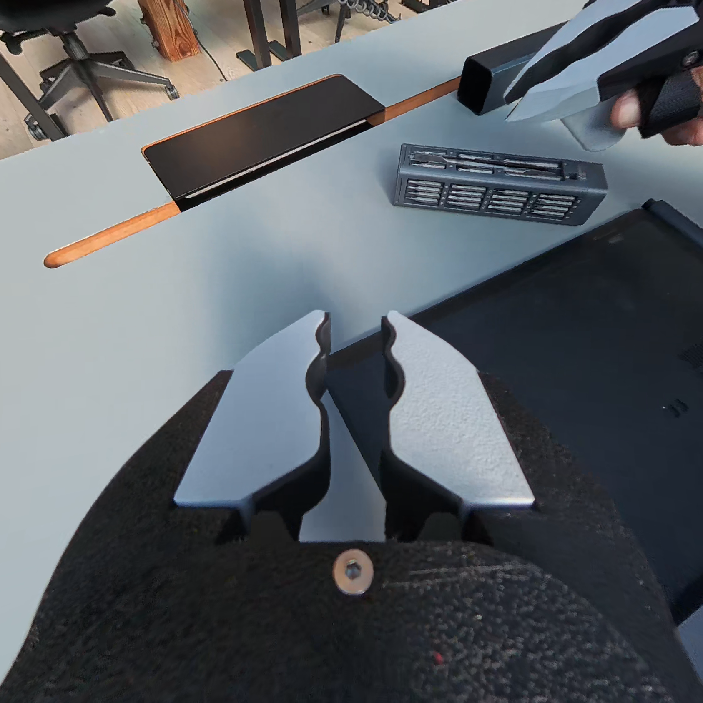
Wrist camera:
### Between point 646,419 and point 576,158, which is further from where the shot was taken?
Point 576,158

### Range to point 38,638?
1.9 inches

### How far is point 517,105 from me, looking through this camera?
8.4 inches

### Estimate how far from the lens point 32,74 is.
71.4 inches

